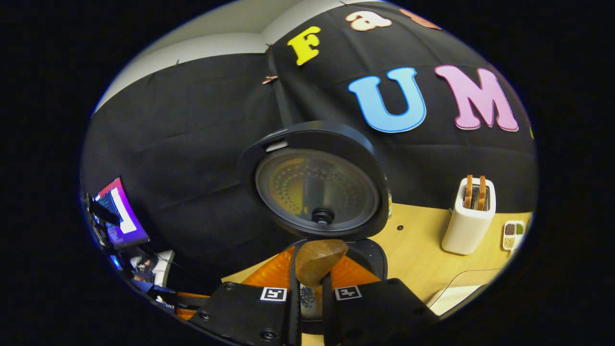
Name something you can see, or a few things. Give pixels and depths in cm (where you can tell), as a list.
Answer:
- lit screen [119, 210]
- table [423, 255]: 28.6 cm
- spoon [317, 260]: 8.7 cm
- lid [314, 187]: 22.4 cm
- white toaster [470, 218]

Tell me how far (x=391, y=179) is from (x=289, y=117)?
0.70m

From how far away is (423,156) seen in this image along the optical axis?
49.3 centimetres

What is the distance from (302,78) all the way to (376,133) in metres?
0.53

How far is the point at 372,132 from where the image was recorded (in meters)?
0.63

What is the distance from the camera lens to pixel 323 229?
0.27 metres

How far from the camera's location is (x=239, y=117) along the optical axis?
0.83 m

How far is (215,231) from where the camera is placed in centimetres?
76.6

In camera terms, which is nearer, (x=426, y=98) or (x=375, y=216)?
(x=375, y=216)

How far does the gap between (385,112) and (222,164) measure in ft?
2.96

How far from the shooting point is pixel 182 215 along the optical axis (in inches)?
25.25

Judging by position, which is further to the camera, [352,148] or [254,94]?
[254,94]

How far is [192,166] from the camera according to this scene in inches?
27.04

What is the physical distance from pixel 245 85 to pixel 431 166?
119.4 centimetres

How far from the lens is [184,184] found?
2.151 ft

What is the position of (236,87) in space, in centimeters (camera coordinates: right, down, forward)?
(-49.0, -68.5, 78.3)

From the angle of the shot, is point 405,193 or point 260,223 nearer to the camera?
point 405,193

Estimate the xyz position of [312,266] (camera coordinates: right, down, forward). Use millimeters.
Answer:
(2, 68, 86)
